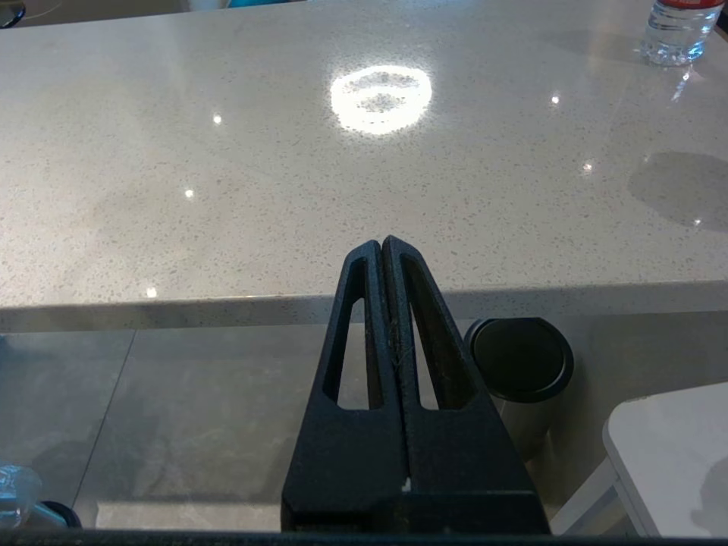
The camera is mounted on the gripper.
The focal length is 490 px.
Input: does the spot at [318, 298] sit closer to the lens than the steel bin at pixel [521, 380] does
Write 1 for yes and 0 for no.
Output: 1
